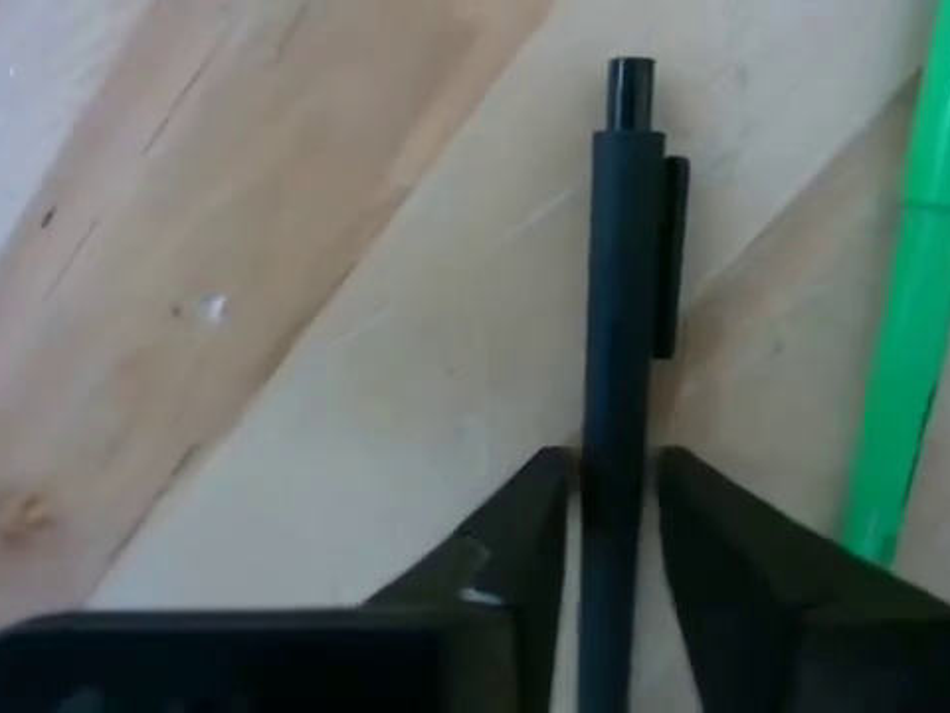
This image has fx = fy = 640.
If a divider is placed between the black pen at column 626, row 298 and the green marker at column 935, row 280, on which side of it in the image does the green marker at column 935, row 280 end up, right or left?
Answer: right
After swapping the black pen at column 626, row 298 with the green marker at column 935, row 280, is the green marker at column 935, row 280 on the right or left side of the black pen at column 626, row 298, as seen by the camera?
Answer: left
